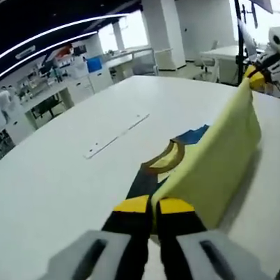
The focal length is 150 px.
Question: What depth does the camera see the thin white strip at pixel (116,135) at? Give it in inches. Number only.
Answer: 20.5

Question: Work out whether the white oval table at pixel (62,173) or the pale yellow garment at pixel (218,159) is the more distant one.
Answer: white oval table

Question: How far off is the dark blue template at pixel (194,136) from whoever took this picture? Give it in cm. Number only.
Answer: 41.2

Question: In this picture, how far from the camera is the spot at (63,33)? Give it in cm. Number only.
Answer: 443.4

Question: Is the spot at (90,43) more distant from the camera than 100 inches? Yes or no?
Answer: Yes

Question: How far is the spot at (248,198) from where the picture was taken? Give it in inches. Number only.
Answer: 8.9

